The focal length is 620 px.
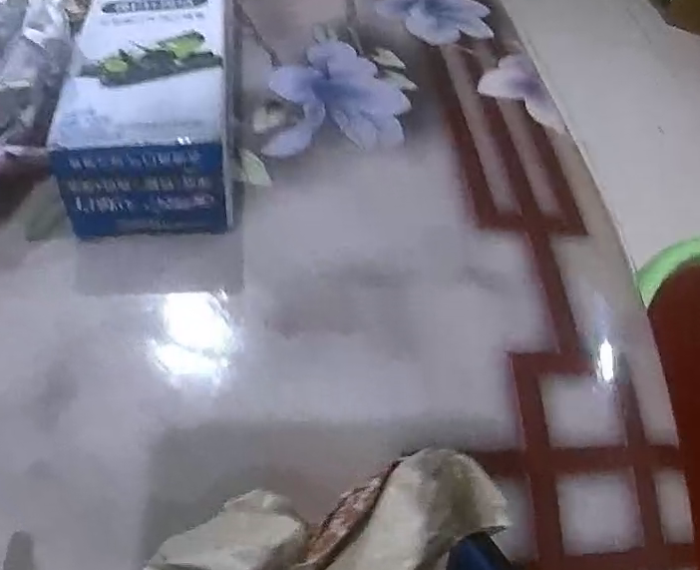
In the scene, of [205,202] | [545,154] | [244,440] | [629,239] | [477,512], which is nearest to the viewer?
[477,512]

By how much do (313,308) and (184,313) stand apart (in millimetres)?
35

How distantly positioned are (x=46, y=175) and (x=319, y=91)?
4.07 inches

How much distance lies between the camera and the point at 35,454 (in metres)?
0.13

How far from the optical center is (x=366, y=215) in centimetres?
19.0

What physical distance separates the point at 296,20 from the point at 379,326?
0.15 metres

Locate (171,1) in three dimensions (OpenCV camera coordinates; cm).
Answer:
(-5.5, -9.9, 18.9)

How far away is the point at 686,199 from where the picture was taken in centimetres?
142.3

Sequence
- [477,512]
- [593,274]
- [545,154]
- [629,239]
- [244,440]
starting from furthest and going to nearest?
1. [629,239]
2. [545,154]
3. [593,274]
4. [244,440]
5. [477,512]

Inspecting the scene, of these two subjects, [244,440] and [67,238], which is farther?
[67,238]

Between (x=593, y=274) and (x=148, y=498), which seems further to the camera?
(x=593, y=274)

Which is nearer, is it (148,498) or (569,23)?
(148,498)

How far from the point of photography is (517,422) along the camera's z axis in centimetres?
15.7

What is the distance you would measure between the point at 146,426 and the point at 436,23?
21.9 cm

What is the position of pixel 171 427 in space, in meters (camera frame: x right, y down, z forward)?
(-0.043, 0.035, 0.143)

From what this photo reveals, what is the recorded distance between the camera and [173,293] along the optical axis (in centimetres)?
16.5

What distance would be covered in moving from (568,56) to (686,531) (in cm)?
183.0

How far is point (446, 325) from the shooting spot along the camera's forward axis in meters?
0.17

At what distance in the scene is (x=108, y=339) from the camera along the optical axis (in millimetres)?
154

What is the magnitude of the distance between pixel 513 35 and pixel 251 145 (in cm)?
15.1

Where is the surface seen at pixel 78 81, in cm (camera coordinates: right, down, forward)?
(-7.4, -6.1, 15.8)

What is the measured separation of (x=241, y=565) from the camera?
0.09 meters

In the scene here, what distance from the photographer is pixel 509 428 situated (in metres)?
0.15
